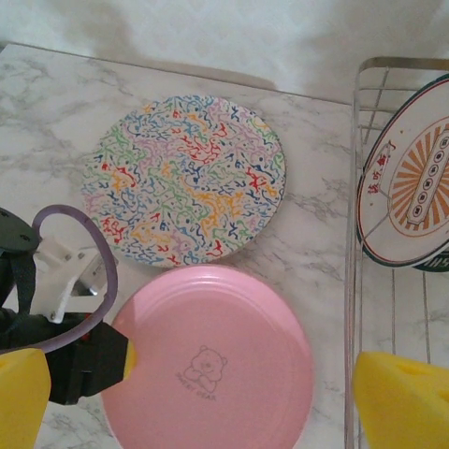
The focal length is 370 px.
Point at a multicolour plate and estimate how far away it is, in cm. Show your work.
Pixel: (184, 179)
Opposite edges: (83, 194), (286, 166)
Span in the image = √((286 - 83)² + (194 - 166)²) = 205 px
Real span ≈ 25.3 cm
Depth = focal length × real span / span in the image = 370 × 25.3 / 205 = 45.7 cm
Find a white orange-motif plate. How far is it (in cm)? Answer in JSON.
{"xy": [427, 172], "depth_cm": 33.3}
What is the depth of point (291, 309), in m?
0.365
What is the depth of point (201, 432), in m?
0.345
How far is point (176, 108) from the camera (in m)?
0.513
